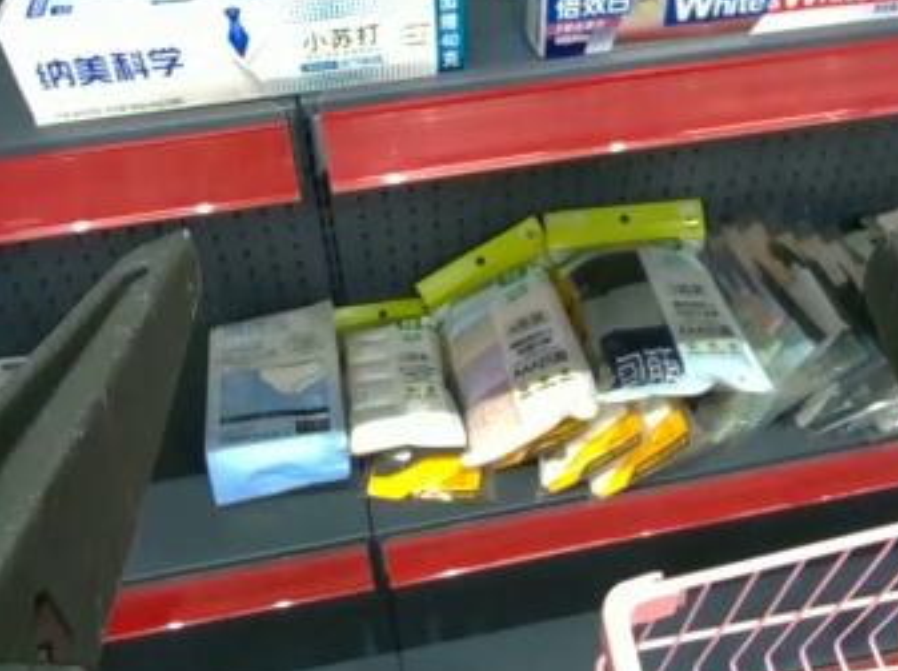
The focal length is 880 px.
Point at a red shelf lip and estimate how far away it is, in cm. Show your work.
Position in the image: (459, 134)
Edge pixels: (818, 48), (828, 122)
Size in the image = sqrt((828 - 818)^2 + (122 - 48)^2) = 75 px
Real size: about 3.9 cm
Depth = focal length * real size / size in the image = 880 * 3.9 / 75 = 45.8 cm
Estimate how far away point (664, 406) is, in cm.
71.1
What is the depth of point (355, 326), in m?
0.850
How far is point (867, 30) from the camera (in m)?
0.464
